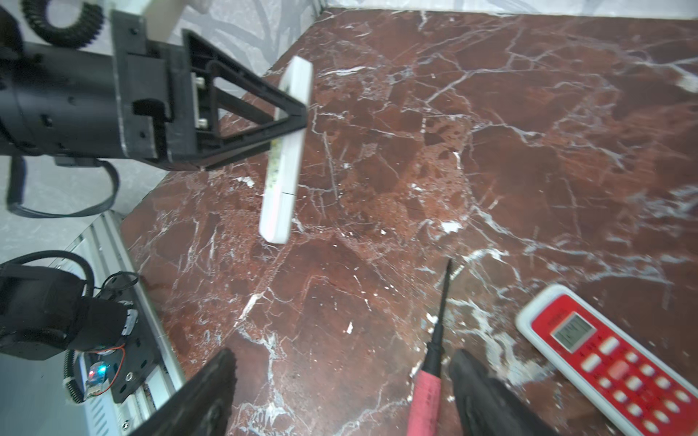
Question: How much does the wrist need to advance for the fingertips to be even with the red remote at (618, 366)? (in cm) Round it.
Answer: 5 cm

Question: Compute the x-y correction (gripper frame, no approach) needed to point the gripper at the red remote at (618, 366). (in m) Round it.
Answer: right 0.21 m / down 0.09 m

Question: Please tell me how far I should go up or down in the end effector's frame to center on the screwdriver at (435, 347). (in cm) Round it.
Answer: down 11 cm

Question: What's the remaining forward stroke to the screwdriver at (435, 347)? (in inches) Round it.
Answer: 4 in

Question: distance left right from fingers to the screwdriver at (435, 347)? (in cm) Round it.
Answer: right 9 cm

